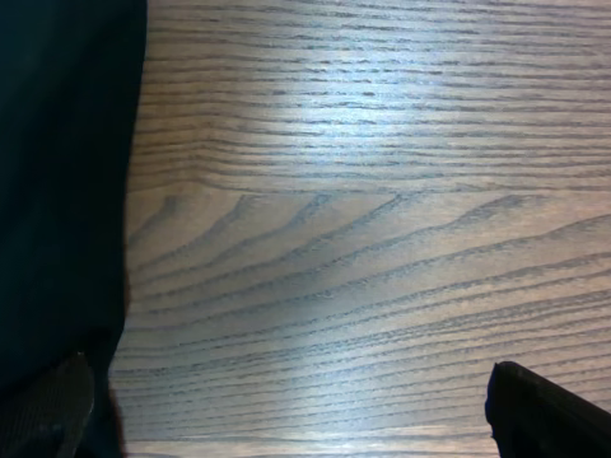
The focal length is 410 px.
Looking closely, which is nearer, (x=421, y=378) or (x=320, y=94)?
(x=320, y=94)

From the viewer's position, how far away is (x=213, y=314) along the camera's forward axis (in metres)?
0.183

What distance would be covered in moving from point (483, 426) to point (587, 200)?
123mm

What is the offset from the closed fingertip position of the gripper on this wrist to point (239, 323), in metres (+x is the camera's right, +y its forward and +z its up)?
(-0.026, 0.090, -0.009)

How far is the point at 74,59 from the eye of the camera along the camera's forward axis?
0.146 metres

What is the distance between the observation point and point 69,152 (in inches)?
6.14

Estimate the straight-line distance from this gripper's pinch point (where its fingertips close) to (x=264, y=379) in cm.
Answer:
10.7

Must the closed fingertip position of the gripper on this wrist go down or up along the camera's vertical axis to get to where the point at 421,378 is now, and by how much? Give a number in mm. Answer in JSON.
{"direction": "down", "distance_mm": 39}

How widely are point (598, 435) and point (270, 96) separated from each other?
0.461 ft

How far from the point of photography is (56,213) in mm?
162

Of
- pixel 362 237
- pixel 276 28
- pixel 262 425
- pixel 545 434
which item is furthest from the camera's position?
pixel 262 425

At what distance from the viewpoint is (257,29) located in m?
0.154

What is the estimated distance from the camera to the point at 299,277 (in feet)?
0.598

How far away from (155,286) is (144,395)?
0.056m

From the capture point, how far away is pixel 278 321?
187 millimetres

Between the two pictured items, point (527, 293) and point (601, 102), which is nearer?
point (601, 102)

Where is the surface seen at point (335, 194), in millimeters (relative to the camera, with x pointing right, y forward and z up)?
(12, 174, 15)

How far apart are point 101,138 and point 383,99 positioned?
11.1 centimetres

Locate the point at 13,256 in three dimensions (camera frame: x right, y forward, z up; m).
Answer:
(-0.118, 0.162, -0.011)

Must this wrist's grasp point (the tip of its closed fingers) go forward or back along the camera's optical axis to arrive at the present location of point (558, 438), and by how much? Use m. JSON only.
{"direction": "back", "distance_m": 0.023}

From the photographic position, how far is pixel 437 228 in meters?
0.182

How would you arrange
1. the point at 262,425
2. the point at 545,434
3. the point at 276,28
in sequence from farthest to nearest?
the point at 262,425 → the point at 276,28 → the point at 545,434

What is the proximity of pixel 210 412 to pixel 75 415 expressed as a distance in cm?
12.1

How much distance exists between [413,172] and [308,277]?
0.208ft

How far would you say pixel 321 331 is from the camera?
190mm

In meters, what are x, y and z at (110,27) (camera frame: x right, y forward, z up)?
(-0.070, 0.145, 0.072)

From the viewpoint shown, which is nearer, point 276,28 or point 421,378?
point 276,28
